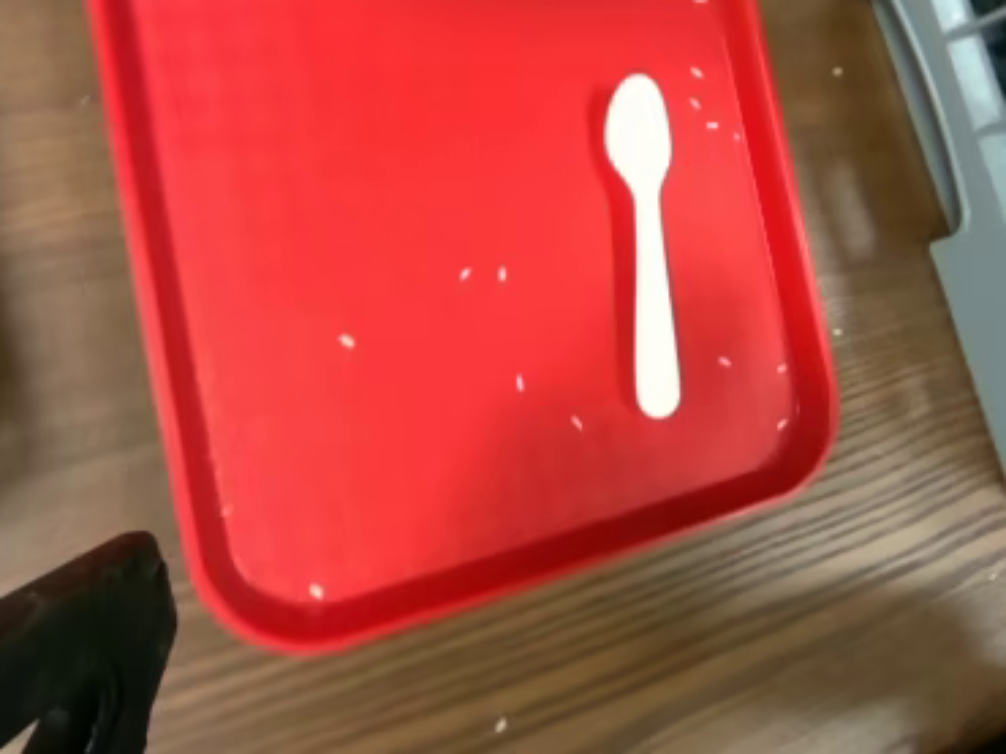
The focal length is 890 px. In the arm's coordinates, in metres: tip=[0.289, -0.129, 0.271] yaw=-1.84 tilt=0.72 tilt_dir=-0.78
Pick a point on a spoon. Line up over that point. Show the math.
Spoon: pixel (637, 123)
Where the gripper would land: (326, 450)
Gap right in the picture: about 0.132 m
Gap up in the picture: about 0.149 m
Picture right, in the arm's axes = (cos(yaw), sin(yaw)) = (cos(-1.84), sin(-1.84)) = (-0.266, -0.964)
Picture up, in the arm's axes = (-sin(yaw), cos(yaw)) = (0.964, -0.266)
Move = gap right * picture right + gap up * picture up = 0.132 * (-0.266, -0.964) + 0.149 * (0.964, -0.266) = (0.109, -0.167) m
New position = tip + move = (0.289, -0.129) + (0.109, -0.167) = (0.398, -0.296) m
Distance to move = sqrt(0.109^2 + (-0.167)^2) = 0.199 m
Lined up to begin with (within 0.02 m)? 0.199 >= 0.02, so no
